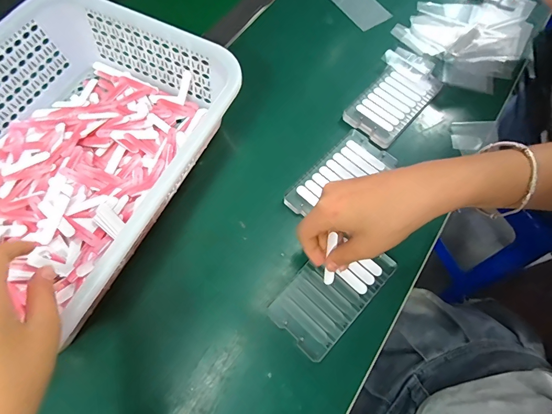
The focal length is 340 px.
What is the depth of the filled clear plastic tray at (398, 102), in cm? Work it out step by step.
Edges: (432, 76), (372, 142)
True size ≈ 11.1 cm
Apparent size = √((432 − 372)² + (142 − 76)²) = 89 px
Depth = focal length × true size / apparent size = 340 × 11.1 / 89 = 42.4 cm
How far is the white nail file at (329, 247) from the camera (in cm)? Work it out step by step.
Edges: (333, 231), (328, 285)
True size ≈ 5.1 cm
Apparent size = √((333 − 328)² + (285 − 231)²) = 54 px
Depth = focal length × true size / apparent size = 340 × 5.1 / 54 = 32.1 cm
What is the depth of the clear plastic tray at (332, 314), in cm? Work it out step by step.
Edges: (387, 255), (304, 354)
True size ≈ 12.7 cm
Apparent size = √((387 − 304)² + (354 − 255)²) = 129 px
Depth = focal length × true size / apparent size = 340 × 12.7 / 129 = 33.5 cm
